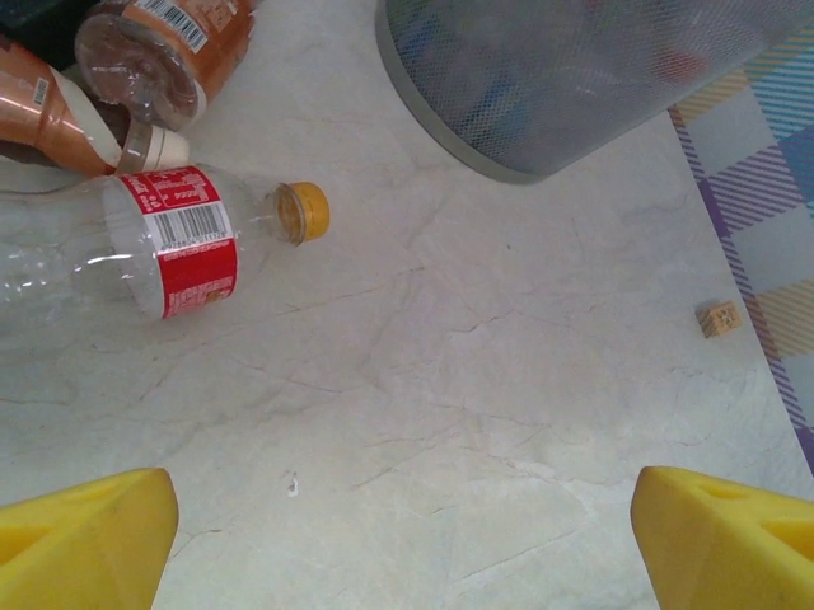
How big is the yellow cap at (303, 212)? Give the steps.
Real size ≈ 2.9 cm
Opposite edges: (303, 182), (303, 240)
Apparent size = 240 − 182 = 58 px
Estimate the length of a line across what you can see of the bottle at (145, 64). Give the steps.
Real size ≈ 7.1 cm
Opposite edges: (79, 64), (237, 64)
Apparent size = 237 − 79 = 158 px
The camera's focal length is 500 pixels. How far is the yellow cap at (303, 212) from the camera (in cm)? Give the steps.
Distance from the camera = focal length × real size ÷ apparent size = 500 × 2.9 ÷ 58 = 25.0 cm
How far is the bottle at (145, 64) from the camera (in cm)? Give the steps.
Distance from the camera = focal length × real size ÷ apparent size = 500 × 7.1 ÷ 158 = 22.5 cm
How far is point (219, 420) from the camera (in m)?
0.233
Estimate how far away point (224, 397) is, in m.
0.237
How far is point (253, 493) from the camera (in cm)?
23.0
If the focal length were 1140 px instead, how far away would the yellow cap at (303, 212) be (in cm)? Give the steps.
Distance from the camera = focal length × real size ÷ apparent size = 1140 × 2.9 ÷ 58 = 57.0 cm
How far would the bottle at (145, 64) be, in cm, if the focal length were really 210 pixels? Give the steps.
Distance from the camera = focal length × real size ÷ apparent size = 210 × 7.1 ÷ 158 = 9.4 cm
